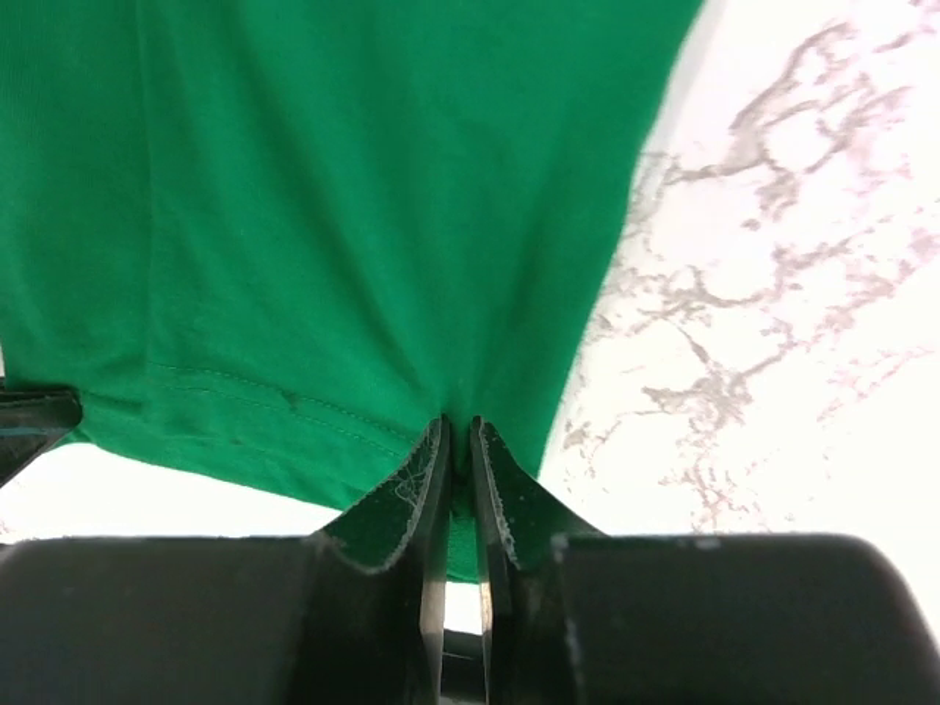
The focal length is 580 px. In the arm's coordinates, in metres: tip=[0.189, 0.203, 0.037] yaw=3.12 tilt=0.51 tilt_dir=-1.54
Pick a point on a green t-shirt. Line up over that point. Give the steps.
Green t-shirt: pixel (304, 228)
Where the gripper would land: (460, 424)
Offset right in the image ≈ -0.040 m
Offset up in the image ≈ 0.050 m
Image right, in the arm's axes = (cos(yaw), sin(yaw)) = (cos(3.12), sin(3.12)) = (-1.000, 0.022)
Image up, in the arm's axes = (-sin(yaw), cos(yaw)) = (-0.022, -1.000)
Move = offset right × image right + offset up × image up = -0.040 × (-1.000, 0.022) + 0.050 × (-0.022, -1.000) = (0.039, -0.051) m
Goal = tip + move = (0.189, 0.203) + (0.039, -0.051) = (0.228, 0.152) m
Length of the move = √(0.039² + (-0.051)²) = 0.064 m
Lined up to begin with (within 0.02 m)? 0.064 ≥ 0.02, so no
